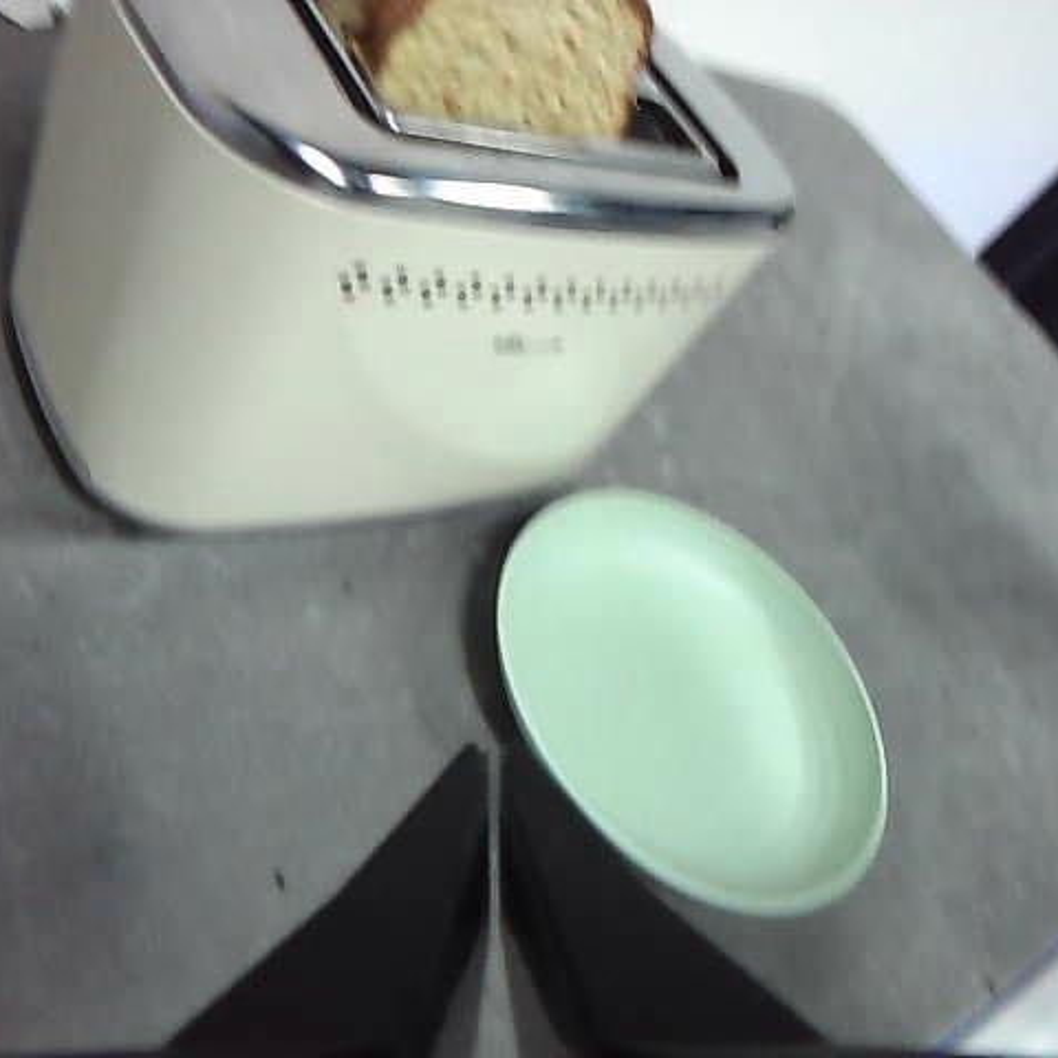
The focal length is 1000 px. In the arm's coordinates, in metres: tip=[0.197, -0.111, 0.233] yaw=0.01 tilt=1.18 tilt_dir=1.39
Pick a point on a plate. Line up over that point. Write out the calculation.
Plate: at (688, 695)
Going straight down, the gripper lands: below the image
Offset right in the image ≈ 0.195 m
Offset up in the image ≈ 0.206 m
Image right, in the arm's axes = (cos(yaw), sin(yaw)) = (cos(0.01), sin(0.01)) = (1.000, 0.010)
Image up, in the arm's axes = (-sin(yaw), cos(yaw)) = (-0.010, 1.000)
Move = offset right × image right + offset up × image up = 0.195 × (1.000, 0.010) + 0.206 × (-0.010, 1.000) = (0.193, 0.208) m
New position = tip + move = (0.197, -0.111) + (0.193, 0.208) = (0.390, 0.097) m
Length of the move = √(0.193² + 0.208²) = 0.284 m
Lined up already (within 0.02 m)? 0.284 ≥ 0.02, so no
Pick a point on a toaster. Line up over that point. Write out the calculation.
Toaster: at (371, 331)
Going straight down, the gripper lands: below the image
Offset right in the image ≈ -0.008 m
Offset up in the image ≈ 0.193 m
Image right, in the arm's axes = (cos(yaw), sin(yaw)) = (cos(0.01), sin(0.01)) = (1.000, 0.010)
Image up, in the arm's axes = (-sin(yaw), cos(yaw)) = (-0.010, 1.000)
Move = offset right × image right + offset up × image up = -0.008 × (1.000, 0.010) + 0.193 × (-0.010, 1.000) = (-0.010, 0.193) m
New position = tip + move = (0.197, -0.111) + (-0.010, 0.193) = (0.187, 0.082) m
Length of the move = √((-0.010)² + 0.193²) = 0.193 m
Lined up already (within 0.02 m)? 0.193 ≥ 0.02, so no
